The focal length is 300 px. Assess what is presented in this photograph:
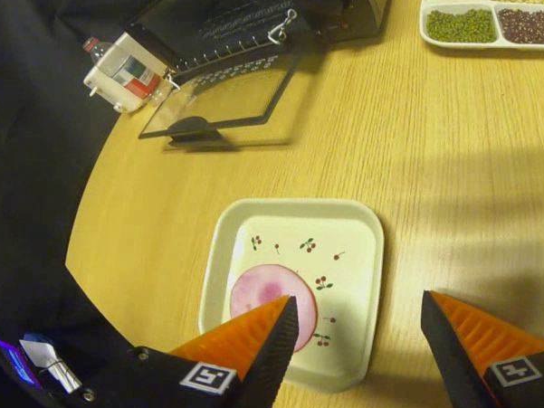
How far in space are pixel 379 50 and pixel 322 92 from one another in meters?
0.080

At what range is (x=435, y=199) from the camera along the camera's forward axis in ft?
0.550

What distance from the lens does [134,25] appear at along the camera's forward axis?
0.993 feet

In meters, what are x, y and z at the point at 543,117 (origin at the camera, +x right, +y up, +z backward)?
(0.187, 0.068, -0.128)

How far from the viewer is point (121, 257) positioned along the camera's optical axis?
0.394 metres

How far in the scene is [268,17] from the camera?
0.325m

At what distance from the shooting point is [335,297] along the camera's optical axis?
0.185 m

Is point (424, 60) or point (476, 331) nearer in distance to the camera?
point (476, 331)

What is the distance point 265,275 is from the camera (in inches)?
8.75

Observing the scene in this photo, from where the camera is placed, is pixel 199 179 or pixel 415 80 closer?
pixel 415 80

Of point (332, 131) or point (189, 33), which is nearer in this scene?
point (332, 131)

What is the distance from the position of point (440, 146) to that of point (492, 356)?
0.538 feet

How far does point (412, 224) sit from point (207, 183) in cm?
22.2

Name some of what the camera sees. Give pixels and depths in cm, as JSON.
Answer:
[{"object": "tray", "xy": [354, 289], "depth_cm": 17.9}, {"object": "divided dish", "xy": [496, 20], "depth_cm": 15.2}, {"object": "bench", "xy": [541, 147], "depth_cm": 12.6}]

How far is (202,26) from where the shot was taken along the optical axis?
0.372 metres

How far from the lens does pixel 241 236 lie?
25.4cm

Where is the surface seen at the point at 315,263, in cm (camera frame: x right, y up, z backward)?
(2.9, -4.9, -20.2)

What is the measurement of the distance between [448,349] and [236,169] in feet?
0.843
